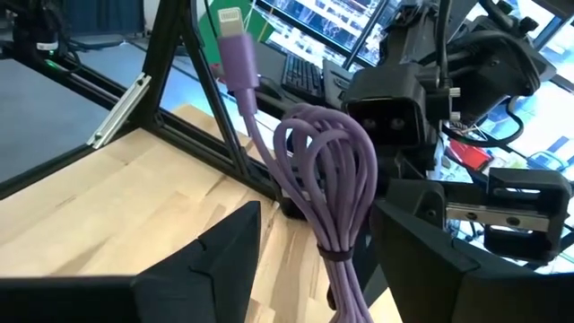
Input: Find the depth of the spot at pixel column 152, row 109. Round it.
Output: 54 cm
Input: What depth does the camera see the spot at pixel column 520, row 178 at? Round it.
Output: 16 cm
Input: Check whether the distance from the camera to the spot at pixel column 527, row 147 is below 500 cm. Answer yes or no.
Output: yes
